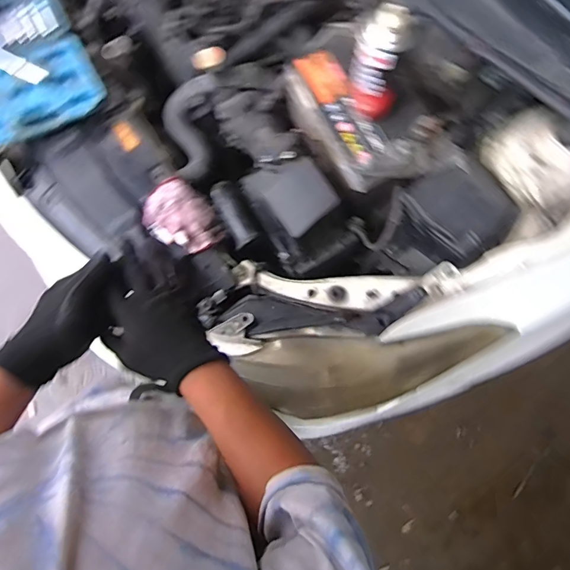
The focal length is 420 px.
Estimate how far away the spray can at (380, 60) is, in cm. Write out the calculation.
Edges: (392, 2), (362, 114)
Physical span ≈ 16.9 cm
Apparent span = √((392 - 362)² + (114 - 2)²) = 116 px
Depth = focal length · physical span / apparent span = 420 · 16.9 / 116 = 61.2 cm
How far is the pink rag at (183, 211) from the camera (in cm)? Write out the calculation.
Edges: (154, 189), (216, 244)
Physical span ≈ 15.4 cm
Apparent span = √((216 - 154)² + (244 - 189)²) = 83 px
Depth = focal length · physical span / apparent span = 420 · 15.4 / 83 = 77.9 cm
